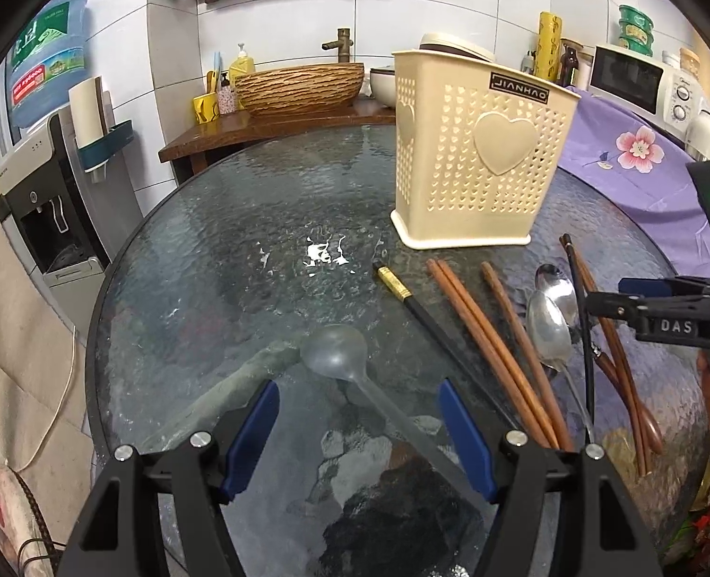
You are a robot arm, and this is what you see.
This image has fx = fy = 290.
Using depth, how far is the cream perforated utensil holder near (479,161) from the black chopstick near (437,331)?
0.127 metres
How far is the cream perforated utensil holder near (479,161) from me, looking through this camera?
0.183 metres
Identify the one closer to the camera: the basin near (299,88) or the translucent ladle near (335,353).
The translucent ladle
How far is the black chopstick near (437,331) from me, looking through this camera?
0.176 metres
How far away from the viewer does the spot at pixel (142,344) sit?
0.171 metres
